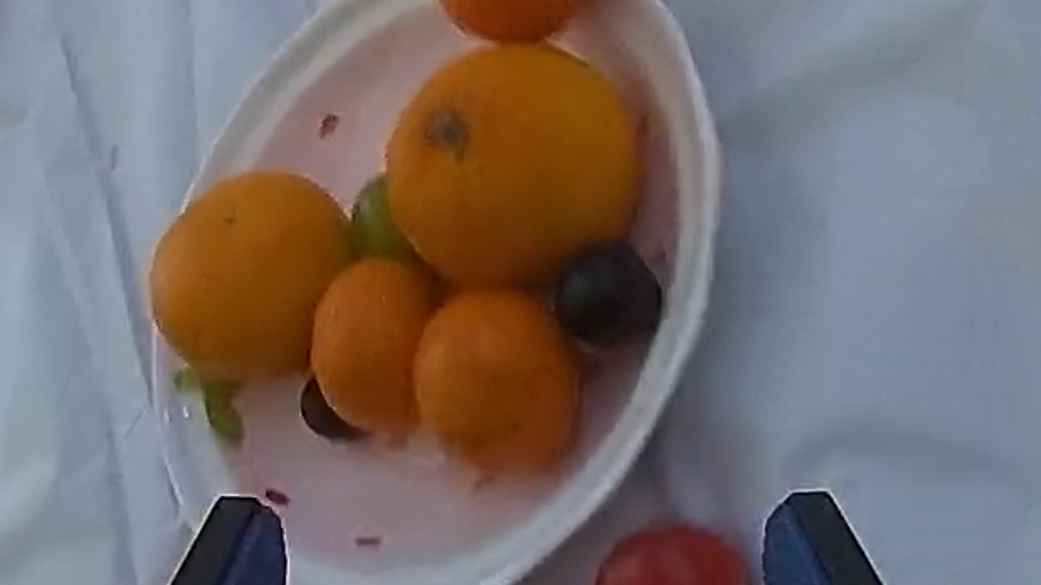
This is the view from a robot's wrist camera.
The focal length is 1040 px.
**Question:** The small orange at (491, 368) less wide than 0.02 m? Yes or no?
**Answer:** no

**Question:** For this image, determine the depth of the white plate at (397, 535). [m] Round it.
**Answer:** 0.27

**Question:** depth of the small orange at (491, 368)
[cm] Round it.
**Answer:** 23

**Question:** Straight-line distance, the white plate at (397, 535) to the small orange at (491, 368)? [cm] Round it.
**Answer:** 7

